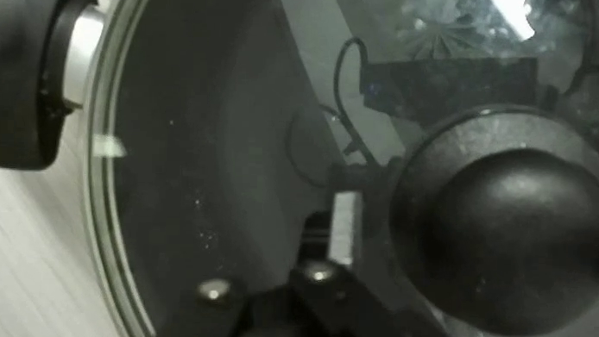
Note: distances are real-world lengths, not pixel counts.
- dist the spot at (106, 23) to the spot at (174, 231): 68 mm
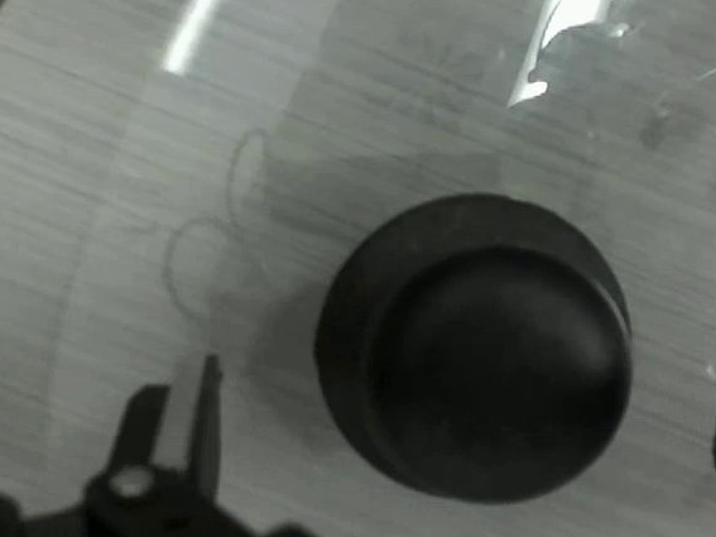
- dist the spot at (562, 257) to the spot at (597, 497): 82 mm
